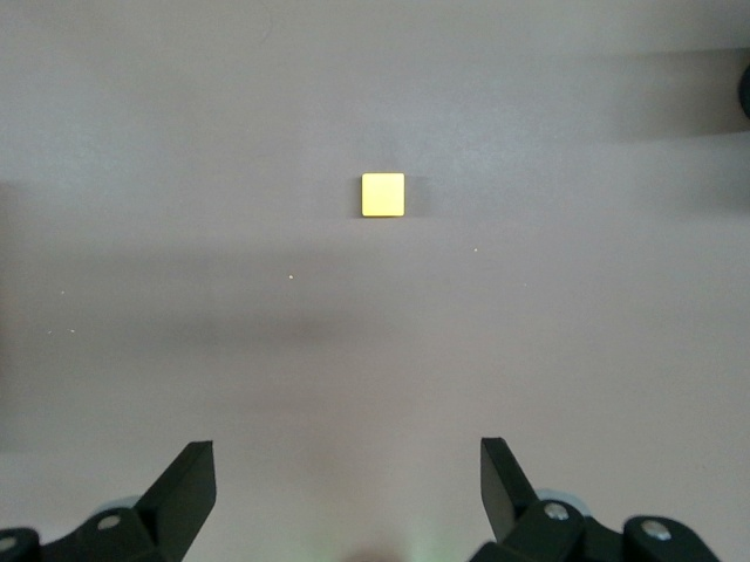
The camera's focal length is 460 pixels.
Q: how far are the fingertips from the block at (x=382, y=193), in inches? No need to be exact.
16

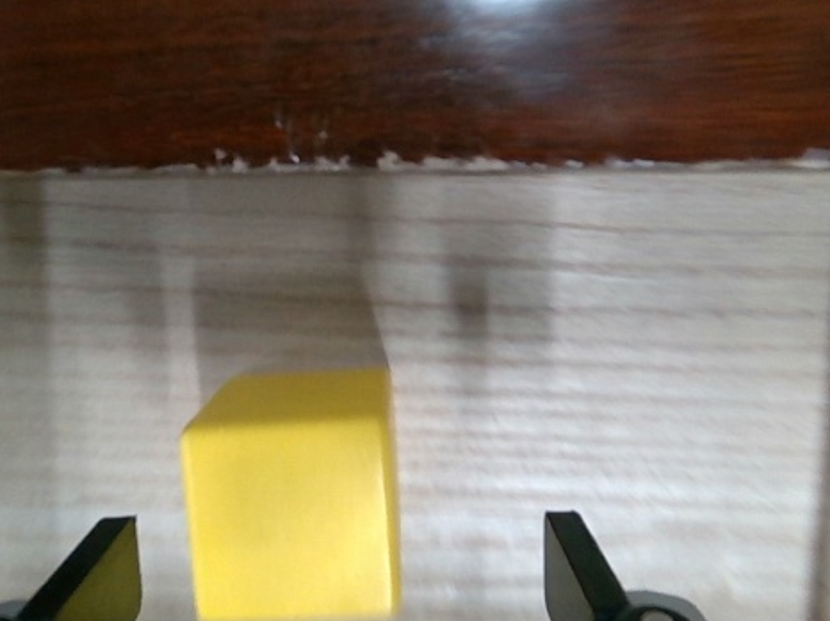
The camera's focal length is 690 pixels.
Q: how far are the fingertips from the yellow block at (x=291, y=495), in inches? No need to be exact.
1

